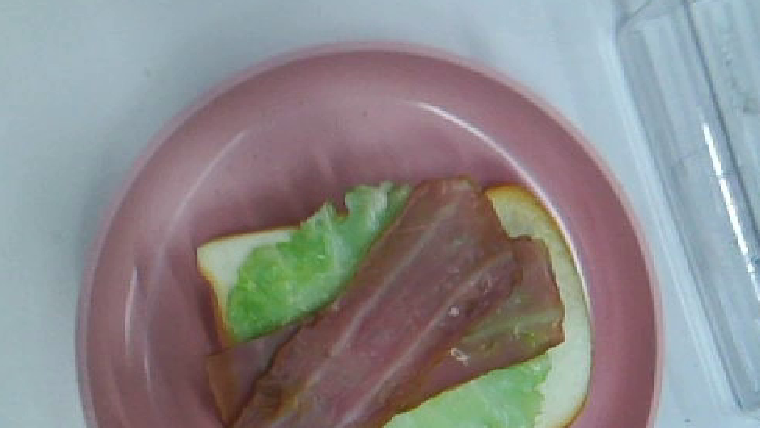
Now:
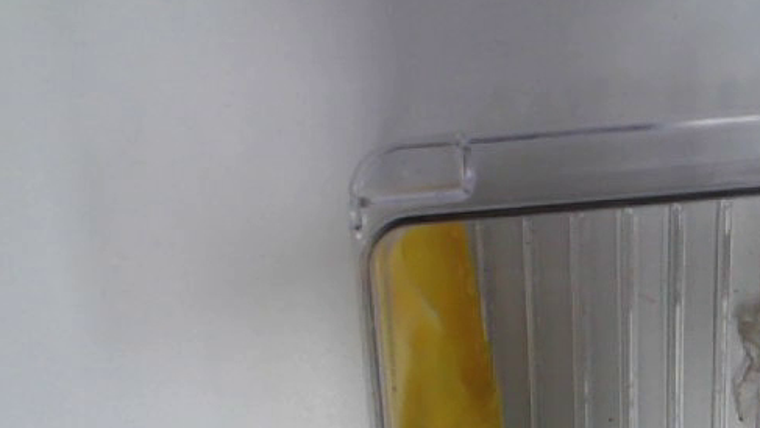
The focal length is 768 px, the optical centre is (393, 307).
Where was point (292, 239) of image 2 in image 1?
out of view
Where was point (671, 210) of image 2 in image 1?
out of view
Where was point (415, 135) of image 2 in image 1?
out of view
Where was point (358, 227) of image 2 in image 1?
out of view
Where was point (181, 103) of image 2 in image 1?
out of view
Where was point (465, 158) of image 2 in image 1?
out of view
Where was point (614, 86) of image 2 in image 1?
out of view
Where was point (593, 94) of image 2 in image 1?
out of view
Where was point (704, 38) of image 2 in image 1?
out of view
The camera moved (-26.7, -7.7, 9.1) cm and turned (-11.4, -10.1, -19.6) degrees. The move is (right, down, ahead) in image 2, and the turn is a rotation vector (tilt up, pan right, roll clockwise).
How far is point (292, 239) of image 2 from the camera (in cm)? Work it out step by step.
Same point in image 1: out of view, so can't triangulate
Depth ≈ 18.2 cm
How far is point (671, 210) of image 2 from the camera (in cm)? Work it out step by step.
Same point in image 1: out of view, so can't triangulate
Depth ≈ 18.2 cm
